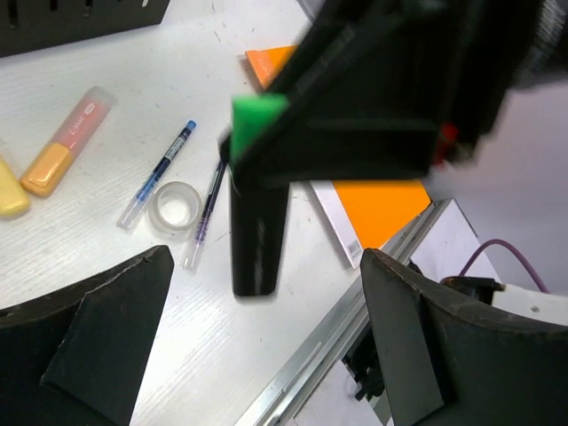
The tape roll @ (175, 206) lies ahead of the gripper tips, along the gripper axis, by 15.4 centimeters.
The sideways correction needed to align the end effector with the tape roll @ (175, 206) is 10.2 centimeters left.
